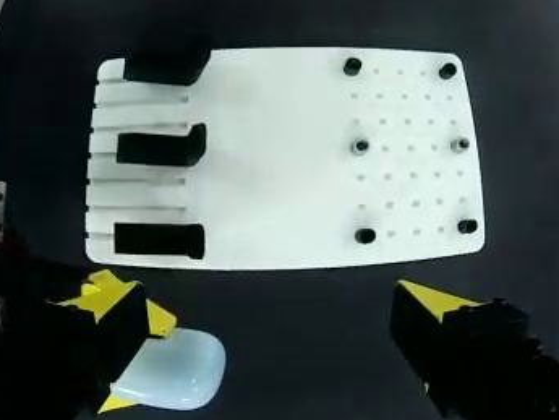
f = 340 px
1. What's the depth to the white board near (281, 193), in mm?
about 227 mm
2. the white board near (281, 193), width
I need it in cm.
about 15.6 cm
